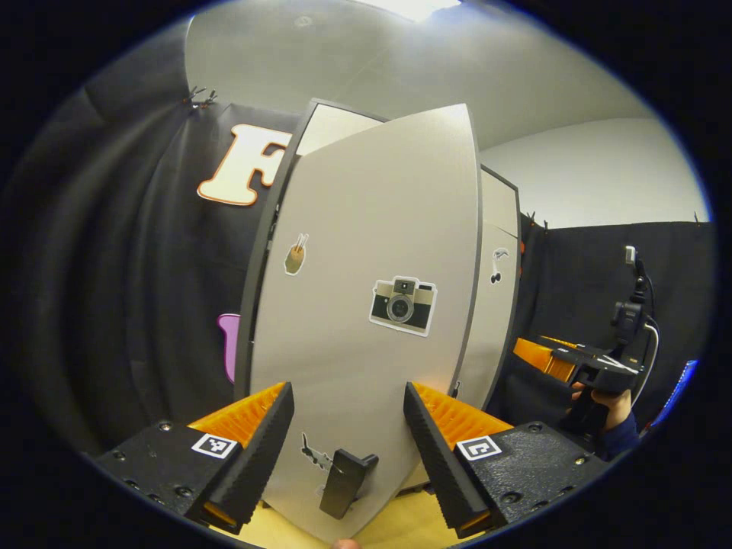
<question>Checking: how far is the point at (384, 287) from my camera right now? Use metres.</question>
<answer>0.171 metres, roughly.</answer>
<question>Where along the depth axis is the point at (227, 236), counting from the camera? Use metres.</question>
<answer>It's roughly 0.531 metres from the lens.</answer>
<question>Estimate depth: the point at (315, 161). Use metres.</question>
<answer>About 0.265 metres.</answer>
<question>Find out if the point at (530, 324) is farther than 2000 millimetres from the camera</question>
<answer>No.</answer>
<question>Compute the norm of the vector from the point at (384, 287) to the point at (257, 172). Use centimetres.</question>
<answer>58.0 centimetres or so.</answer>
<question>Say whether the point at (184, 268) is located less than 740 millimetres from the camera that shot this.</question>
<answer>Yes.</answer>
